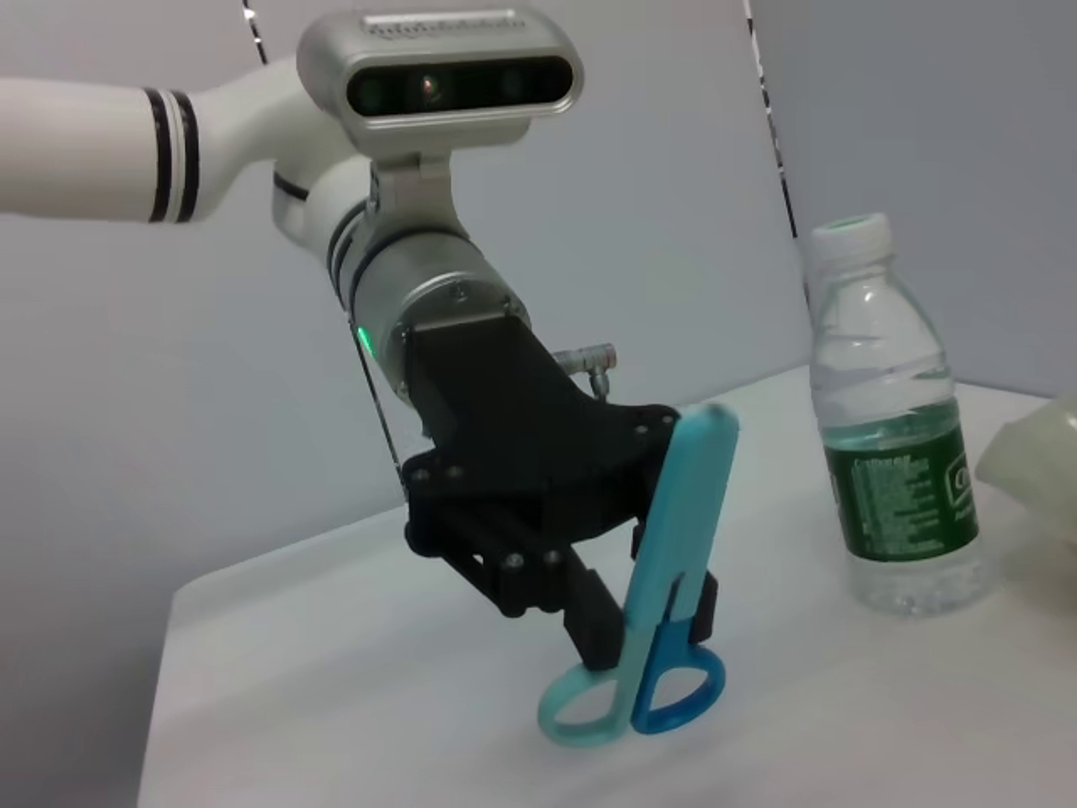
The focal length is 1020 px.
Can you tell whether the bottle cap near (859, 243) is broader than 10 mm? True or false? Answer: true
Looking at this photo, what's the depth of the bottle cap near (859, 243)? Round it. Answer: That's 43 cm.
